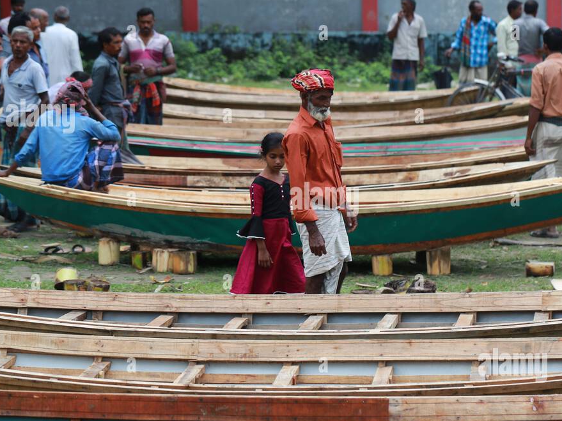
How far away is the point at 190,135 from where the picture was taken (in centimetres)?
2272

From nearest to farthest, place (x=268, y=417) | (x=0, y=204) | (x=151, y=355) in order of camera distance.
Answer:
(x=268, y=417) < (x=151, y=355) < (x=0, y=204)

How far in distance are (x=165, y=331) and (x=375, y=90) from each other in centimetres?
2388

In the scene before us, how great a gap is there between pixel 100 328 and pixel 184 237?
6.40 meters

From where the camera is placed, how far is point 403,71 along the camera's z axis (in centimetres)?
2983

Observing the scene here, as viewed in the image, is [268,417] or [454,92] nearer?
[268,417]

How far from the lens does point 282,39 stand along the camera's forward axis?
37.3m

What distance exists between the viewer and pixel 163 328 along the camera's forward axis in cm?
1110

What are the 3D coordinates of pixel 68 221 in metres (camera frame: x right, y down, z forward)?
(-1.79, 0.09, 17.96)

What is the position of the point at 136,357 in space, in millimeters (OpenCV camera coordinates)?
(-707, 719, 10393)

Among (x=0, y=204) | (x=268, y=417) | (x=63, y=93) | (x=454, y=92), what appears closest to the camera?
(x=268, y=417)

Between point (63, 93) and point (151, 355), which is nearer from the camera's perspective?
point (151, 355)

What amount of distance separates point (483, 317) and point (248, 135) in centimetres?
1177

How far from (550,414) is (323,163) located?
14.0 ft

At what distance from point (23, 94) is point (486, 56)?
427 inches

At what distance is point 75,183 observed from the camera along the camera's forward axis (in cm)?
1779

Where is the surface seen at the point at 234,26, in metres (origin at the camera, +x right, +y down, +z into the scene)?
(-0.82, -3.23, 37.30)

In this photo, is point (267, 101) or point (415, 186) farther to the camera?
point (267, 101)

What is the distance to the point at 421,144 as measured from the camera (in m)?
22.0

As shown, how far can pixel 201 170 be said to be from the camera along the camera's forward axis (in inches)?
787

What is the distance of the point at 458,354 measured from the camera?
33.6 ft

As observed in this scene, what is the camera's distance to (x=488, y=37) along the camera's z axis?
28377mm

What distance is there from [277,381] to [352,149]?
12341 millimetres
